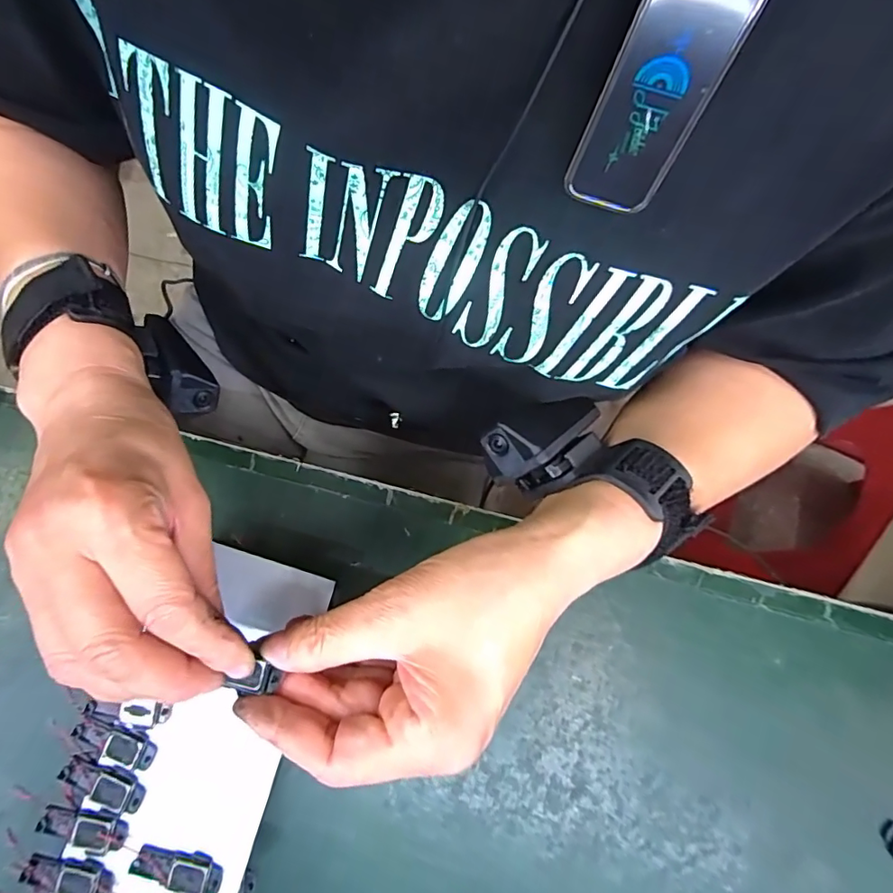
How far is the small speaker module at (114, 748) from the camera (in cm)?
24.1
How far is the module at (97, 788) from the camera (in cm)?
23.6
